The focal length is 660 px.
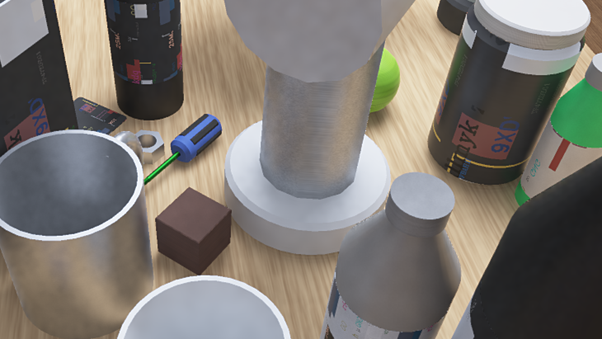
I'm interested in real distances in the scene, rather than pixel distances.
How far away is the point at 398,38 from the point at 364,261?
0.431m

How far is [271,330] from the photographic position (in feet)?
1.125

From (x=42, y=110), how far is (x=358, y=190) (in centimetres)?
22.7

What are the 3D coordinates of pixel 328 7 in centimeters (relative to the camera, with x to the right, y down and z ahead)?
(1.4, -8.5, 34.8)

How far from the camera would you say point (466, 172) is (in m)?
0.545

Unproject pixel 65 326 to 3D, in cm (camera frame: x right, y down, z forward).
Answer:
(-14.8, 9.8, 40.6)

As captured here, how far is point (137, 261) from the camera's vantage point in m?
0.403

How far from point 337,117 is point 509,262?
0.189m

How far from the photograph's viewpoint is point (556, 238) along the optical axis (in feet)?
0.795

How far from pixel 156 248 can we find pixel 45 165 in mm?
103

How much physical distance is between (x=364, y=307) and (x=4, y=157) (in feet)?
0.753

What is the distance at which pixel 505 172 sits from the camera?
1.778 ft

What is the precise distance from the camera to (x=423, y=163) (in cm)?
56.9

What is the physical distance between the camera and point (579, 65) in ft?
2.298

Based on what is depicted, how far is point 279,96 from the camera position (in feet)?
1.407

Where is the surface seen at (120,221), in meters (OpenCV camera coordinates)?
(-0.101, 0.029, 0.365)

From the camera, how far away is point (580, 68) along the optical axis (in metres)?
0.697

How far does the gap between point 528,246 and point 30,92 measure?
301 millimetres
